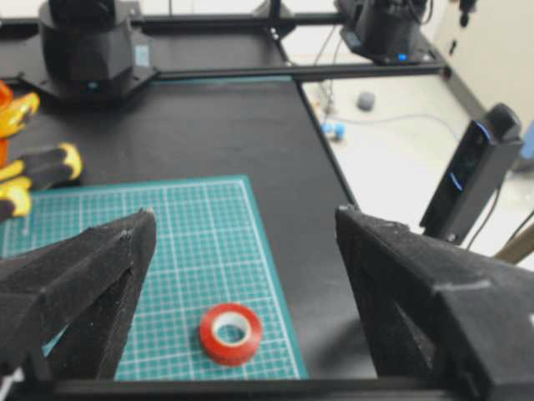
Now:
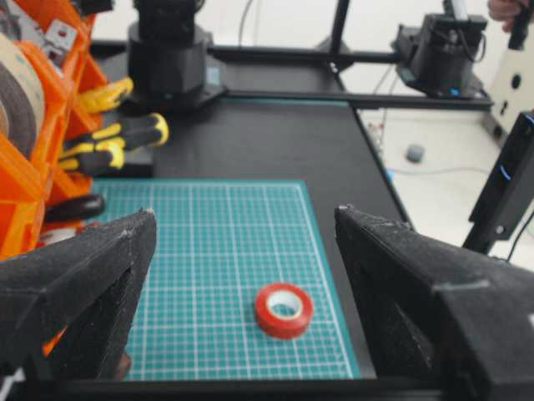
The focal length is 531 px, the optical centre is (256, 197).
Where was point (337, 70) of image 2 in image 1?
[278, 37]
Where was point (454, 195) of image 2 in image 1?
[406, 143]
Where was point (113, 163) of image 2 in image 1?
[16, 212]
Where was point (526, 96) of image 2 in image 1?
[476, 34]
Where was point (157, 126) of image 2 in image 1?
[66, 161]
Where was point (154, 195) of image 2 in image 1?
[84, 208]
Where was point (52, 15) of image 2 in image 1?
out of view
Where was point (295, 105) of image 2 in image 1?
[235, 83]
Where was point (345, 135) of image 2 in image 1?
[290, 115]
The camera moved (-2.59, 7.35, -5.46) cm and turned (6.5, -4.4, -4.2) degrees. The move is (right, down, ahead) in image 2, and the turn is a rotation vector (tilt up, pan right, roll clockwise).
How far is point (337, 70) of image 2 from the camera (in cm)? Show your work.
Same point in image 1: (278, 37)
Lens distortion: small
With the camera's turn undone = (278, 37) rotated by (-6.5, 4.4, 4.2) degrees = (327, 103)
Shift in y = 103 − 70 = 33 px
Pixels from centre = 103 − 197 = -94 px
Depth = (focal length × move down − pixels from centre × move ahead) ÷ shift = (531 × 7.35 − (-94) × (-5.46)) ÷ 33 = (3902.85 − 513.24) ÷ 33 = 3389.61 ÷ 33 = 102.7 cm
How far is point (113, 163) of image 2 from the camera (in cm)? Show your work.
Same point in image 1: (16, 212)
Lens distortion: small
With the camera's turn undone = (16, 212) rotated by (-6.5, 4.4, 4.2) degrees = (59, 255)
Shift in y = 255 − 163 = 92 px
Pixels from centre = 255 − 197 = 58 px
Depth = (focal length × move down − pixels from centre × move ahead) ÷ shift = (531 × 7.35 − 58 × (-5.46)) ÷ 92 = (3902.85 − (-316.68)) ÷ 92 = 4219.53 ÷ 92 = 45.9 cm
